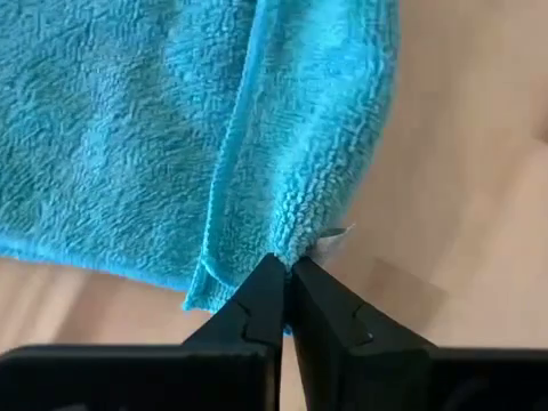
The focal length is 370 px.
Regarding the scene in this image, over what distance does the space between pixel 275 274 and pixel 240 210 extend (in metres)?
0.036

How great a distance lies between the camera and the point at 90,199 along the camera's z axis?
12.2cm

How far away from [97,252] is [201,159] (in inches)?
1.88

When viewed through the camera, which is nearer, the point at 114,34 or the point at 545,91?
the point at 114,34

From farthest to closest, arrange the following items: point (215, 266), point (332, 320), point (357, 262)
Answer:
point (357, 262), point (215, 266), point (332, 320)

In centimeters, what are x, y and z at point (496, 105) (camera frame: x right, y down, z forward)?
(8.9, -4.0, 15.2)

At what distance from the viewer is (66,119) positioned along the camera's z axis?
121 millimetres

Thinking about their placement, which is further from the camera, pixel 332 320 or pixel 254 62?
pixel 254 62

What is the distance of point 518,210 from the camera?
152 mm

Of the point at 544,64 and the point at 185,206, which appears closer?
the point at 185,206

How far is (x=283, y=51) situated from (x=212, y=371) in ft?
0.365

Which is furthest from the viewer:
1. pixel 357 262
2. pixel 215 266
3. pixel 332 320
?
pixel 357 262

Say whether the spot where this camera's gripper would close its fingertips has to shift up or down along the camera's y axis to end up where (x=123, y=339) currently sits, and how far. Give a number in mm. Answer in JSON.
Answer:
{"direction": "down", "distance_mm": 29}

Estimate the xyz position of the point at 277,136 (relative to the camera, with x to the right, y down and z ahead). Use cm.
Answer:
(0.1, -2.2, 12.1)

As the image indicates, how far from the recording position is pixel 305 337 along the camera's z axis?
0.272 feet

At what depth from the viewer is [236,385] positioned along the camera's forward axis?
0.035 meters

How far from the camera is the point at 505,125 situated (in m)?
0.152

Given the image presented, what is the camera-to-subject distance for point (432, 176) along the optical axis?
14.8cm

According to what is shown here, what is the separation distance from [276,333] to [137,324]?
89 millimetres

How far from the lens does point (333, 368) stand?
6.6 cm

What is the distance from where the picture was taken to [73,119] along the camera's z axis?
0.122m

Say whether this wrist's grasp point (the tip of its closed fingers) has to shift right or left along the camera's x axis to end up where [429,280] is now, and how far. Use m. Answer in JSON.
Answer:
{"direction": "right", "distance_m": 0.056}

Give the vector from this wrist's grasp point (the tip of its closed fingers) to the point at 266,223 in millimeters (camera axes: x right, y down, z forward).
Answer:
(-8, -14, 8)

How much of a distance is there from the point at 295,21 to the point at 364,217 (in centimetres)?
7.5

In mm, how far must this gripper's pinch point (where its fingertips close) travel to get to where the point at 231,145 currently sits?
46

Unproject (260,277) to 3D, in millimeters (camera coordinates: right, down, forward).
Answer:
(-3, 17, 87)
